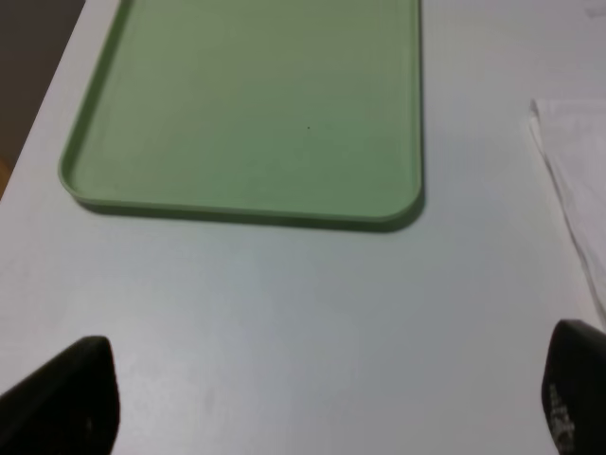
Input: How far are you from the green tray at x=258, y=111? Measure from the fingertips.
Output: It's 0.307 m.
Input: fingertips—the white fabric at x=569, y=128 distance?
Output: About 0.340 m.
